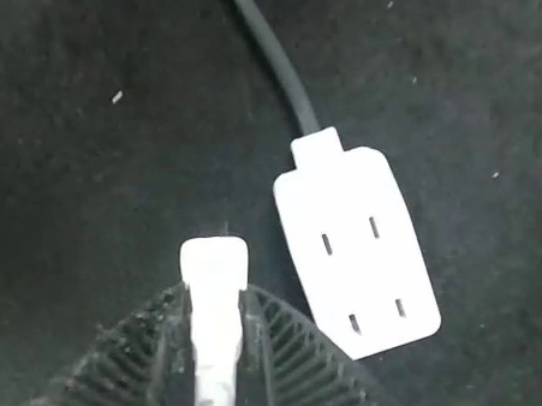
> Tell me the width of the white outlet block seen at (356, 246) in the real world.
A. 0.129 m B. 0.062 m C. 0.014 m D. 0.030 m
D
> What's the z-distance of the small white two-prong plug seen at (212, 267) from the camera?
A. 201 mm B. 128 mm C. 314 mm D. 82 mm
B
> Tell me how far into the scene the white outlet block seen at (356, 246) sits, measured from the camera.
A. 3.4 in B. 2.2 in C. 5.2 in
C
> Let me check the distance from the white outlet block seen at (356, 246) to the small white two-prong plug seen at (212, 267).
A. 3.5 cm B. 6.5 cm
A
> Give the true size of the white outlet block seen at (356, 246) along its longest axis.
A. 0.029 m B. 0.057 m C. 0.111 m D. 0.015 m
B
